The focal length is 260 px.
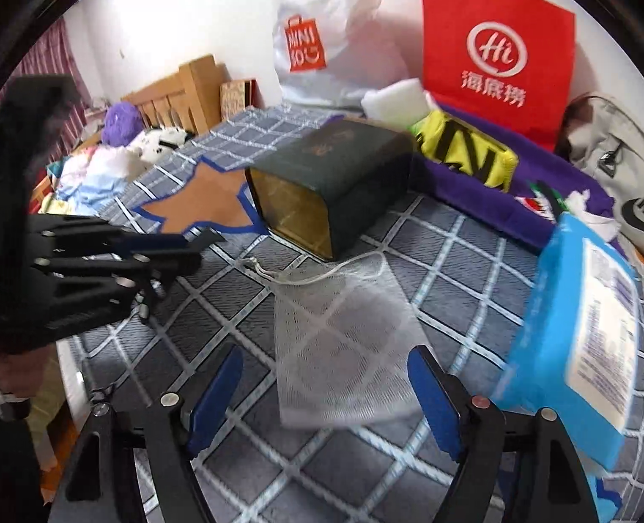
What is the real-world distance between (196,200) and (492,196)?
11.34 inches

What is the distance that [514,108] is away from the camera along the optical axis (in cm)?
24.4

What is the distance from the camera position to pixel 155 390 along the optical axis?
0.427 feet

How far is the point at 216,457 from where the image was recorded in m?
0.11

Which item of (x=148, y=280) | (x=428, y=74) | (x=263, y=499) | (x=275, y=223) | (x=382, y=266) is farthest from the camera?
(x=428, y=74)

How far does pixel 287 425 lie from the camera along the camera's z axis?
11.8 centimetres

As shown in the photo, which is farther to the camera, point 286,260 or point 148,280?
point 286,260

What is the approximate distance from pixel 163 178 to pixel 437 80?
429 millimetres

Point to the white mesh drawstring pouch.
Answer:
(341, 342)

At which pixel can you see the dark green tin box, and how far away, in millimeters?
(332, 194), 144 millimeters

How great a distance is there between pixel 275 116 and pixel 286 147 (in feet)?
0.89

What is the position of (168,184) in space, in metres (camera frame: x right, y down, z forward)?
(-0.203, -0.106, 0.291)

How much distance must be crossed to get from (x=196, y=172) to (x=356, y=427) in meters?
0.33

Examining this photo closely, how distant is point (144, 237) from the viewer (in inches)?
5.83

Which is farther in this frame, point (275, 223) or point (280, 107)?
point (280, 107)

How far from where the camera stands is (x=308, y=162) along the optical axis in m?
0.16

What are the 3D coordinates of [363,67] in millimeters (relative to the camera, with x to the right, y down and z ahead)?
(60, -294, 309)

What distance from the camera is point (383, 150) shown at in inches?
6.74

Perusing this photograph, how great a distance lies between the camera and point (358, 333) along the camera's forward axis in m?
0.15
